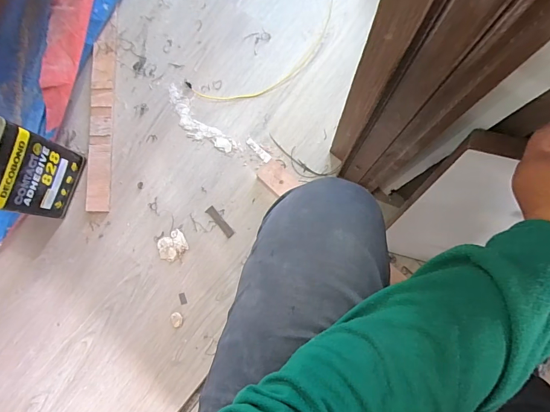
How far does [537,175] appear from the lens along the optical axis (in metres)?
0.300

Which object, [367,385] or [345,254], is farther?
[345,254]

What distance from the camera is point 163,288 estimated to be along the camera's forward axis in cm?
78.5

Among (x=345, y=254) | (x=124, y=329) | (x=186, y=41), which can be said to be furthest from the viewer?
(x=186, y=41)

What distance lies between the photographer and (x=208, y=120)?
83.6 centimetres

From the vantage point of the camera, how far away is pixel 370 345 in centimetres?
24.3

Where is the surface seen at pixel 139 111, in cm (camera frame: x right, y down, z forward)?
(-33.2, -22.5, 84.9)

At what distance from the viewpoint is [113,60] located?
2.825 ft

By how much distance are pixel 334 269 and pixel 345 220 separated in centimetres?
4.3

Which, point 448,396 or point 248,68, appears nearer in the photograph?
point 448,396

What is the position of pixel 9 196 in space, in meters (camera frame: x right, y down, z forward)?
(-0.516, -0.017, 0.644)

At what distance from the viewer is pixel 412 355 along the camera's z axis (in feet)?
0.760

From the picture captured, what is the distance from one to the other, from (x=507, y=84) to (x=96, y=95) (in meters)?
0.831

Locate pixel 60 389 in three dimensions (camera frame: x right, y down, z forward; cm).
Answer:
(-51.8, 44.3, 77.6)

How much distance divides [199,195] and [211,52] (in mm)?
343

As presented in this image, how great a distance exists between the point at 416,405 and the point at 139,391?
2.411ft

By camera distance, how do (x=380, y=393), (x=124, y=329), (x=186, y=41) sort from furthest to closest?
1. (x=186, y=41)
2. (x=124, y=329)
3. (x=380, y=393)

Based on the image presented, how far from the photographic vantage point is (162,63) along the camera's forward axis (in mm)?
864

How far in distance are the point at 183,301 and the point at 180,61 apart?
22.56 inches

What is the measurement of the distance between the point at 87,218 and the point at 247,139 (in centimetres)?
42.9

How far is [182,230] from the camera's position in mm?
802

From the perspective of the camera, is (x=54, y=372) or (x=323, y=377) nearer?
(x=323, y=377)

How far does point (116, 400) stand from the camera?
75.6 centimetres
